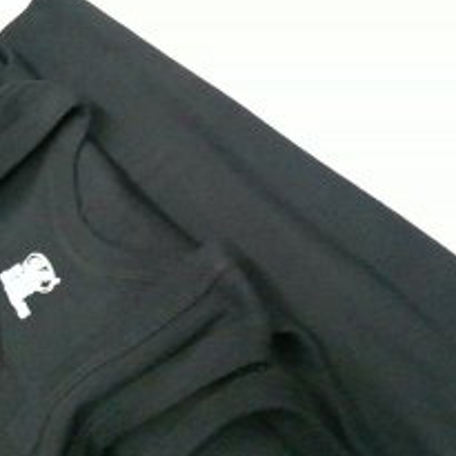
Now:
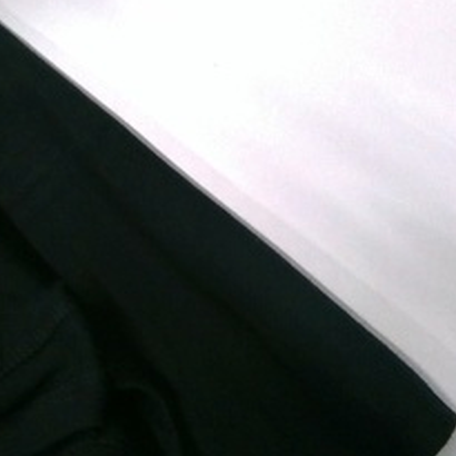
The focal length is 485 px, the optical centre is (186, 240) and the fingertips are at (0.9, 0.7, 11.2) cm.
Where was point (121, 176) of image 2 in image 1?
[249, 153]
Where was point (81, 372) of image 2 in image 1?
[244, 315]
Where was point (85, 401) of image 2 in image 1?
[251, 339]
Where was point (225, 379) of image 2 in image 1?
[366, 326]
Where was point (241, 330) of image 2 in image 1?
[377, 284]
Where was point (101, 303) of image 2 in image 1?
[244, 262]
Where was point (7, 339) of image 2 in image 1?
[170, 288]
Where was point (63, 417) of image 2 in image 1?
[230, 354]
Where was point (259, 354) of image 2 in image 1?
[396, 305]
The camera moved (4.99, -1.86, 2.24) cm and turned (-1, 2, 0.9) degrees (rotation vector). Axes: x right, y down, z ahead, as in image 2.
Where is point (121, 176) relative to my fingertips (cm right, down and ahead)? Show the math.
Same point in image 1: (249, 153)
Lens distortion: small
Corrected for the turn = (249, 153) rotated by (1, -2, -0.9) degrees = (231, 144)
Shift in x = 231 − 121 = 110 px
Pixels from centre = 231 − 186 = 45 px
Depth = (focal length × move right − pixels from centre × move ahead) ÷ shift = (485 × 4.99 − 45 × 2.24) ÷ 110 = (2420.15 − 100.8) ÷ 110 = 2319.35 ÷ 110 = 21.1 cm
Right of the camera = (x − centre x) × depth ÷ focal length = (121 − 186) × 21.1 ÷ 485 = -2.8 cm
Down from the camera = (y − centre y) × depth ÷ focal length = (176 − 240) × 21.1 ÷ 485 = -2.8 cm
From the fingertips = (right, down, depth) − fingertips = (-2.8, -2.8, 21.1) − (0.9, 0.7, 11.2) = (-3.7, -3.5, 9.9) cm
Between the fingers? no
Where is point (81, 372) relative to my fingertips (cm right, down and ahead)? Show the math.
Same point in image 1: (244, 315)
Lens distortion: small
Corrected for the turn = (244, 315) rotated by (1, -2, -0.9) degrees = (228, 305)
Shift in x = 228 − 81 = 147 px
Pixels from centre = 228 − 186 = 42 px
Depth = (focal length × move right − pixels from centre × move ahead) ÷ shift = (485 × 4.99 − 42 × 2.24) ÷ 147 = (2420.15 − 94.08) ÷ 147 = 2326.07 ÷ 147 = 15.8 cm
Right of the camera = (x − centre x) × depth ÷ focal length = (81 − 186) × 15.8 ÷ 485 = -3.4 cm
Down from the camera = (y − centre y) × depth ÷ focal length = (372 − 240) × 15.8 ÷ 485 = 4.3 cm
From the fingertips = (right, down, depth) − fingertips = (-3.4, 4.3, 15.8) − (0.9, 0.7, 11.2) = (-4.3, 3.6, 4.6) cm
Between the fingers? no
